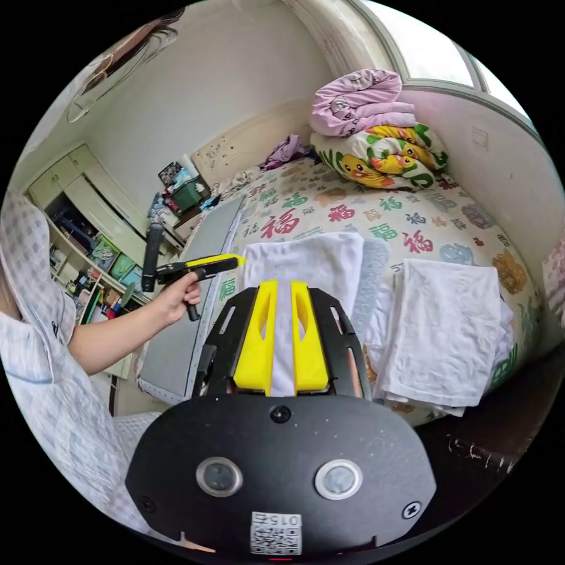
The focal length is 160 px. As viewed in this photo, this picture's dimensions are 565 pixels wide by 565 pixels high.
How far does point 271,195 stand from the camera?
4.472 feet

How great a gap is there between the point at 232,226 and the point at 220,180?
1641 millimetres

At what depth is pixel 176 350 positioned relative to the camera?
0.764m

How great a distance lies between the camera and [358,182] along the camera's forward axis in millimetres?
877

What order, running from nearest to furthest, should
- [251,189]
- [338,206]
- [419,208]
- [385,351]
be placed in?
[385,351] < [419,208] < [338,206] < [251,189]

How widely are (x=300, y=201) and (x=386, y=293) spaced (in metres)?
0.882

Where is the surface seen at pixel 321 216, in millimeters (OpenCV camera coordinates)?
(217, -402, 898)

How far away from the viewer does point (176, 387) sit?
62.7 cm

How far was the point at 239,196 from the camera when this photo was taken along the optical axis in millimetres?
1748

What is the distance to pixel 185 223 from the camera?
2.309 meters

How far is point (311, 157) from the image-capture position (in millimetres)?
1587

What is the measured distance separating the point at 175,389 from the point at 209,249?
1.032m

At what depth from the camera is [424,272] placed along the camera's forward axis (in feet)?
1.358

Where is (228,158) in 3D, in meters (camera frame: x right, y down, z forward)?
(-0.836, -1.939, 1.984)

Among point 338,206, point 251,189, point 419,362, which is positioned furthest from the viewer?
point 251,189

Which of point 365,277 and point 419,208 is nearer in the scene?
point 365,277

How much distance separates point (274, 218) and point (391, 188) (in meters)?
0.805

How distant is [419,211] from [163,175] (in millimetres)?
3648

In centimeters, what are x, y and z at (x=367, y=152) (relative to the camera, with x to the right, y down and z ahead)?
(45.4, -72.4, 65.0)

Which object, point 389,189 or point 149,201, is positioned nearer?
point 389,189

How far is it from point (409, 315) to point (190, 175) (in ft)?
10.362

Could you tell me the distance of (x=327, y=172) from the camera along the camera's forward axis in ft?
3.986

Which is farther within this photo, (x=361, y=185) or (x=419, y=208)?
(x=361, y=185)
